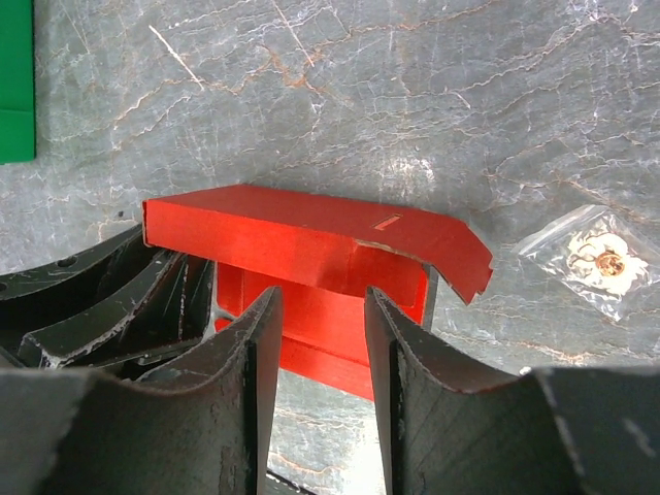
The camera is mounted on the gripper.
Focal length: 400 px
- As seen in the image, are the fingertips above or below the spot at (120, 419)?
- above
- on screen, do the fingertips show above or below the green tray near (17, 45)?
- below
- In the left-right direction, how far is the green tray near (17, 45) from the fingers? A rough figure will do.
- left by 26 centimeters
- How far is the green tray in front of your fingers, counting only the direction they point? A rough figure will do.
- approx. 28 centimeters
